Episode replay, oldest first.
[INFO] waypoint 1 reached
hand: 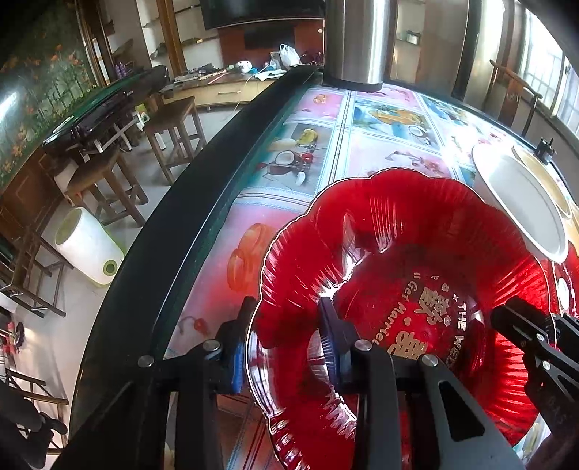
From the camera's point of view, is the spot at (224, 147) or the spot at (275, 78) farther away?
spot at (275, 78)
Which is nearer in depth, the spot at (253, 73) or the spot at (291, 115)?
spot at (291, 115)
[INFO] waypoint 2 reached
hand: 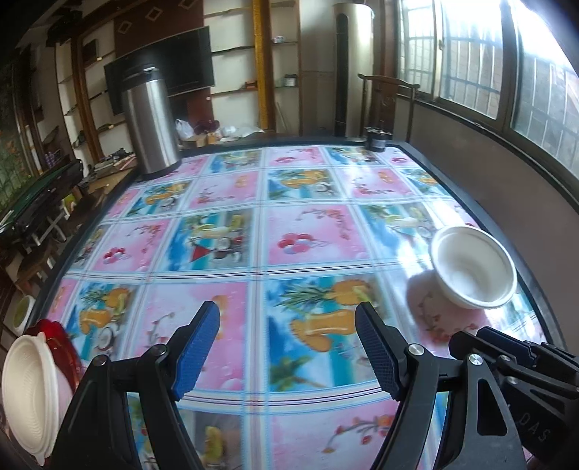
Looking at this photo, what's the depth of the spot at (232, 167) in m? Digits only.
0.50
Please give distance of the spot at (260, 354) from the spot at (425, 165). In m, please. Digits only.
0.58
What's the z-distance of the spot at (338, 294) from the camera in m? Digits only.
0.23
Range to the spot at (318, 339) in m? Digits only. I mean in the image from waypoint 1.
0.12
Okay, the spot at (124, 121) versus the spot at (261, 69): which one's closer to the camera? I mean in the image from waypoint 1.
spot at (124, 121)
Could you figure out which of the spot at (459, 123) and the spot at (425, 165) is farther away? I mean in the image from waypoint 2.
spot at (459, 123)
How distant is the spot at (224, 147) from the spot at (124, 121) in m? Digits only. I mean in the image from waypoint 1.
1.79
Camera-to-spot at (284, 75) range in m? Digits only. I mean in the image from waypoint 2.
1.78
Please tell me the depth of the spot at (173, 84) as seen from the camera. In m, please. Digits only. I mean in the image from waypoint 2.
1.65
